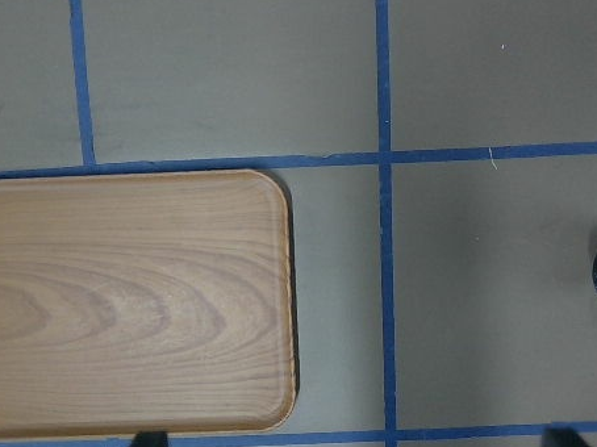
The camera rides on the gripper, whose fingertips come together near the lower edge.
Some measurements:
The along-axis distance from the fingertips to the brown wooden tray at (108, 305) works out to 34.9 cm.
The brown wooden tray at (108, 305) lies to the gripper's left.
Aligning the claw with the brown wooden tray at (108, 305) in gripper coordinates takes 17.9 cm to the left and 5.0 cm down.
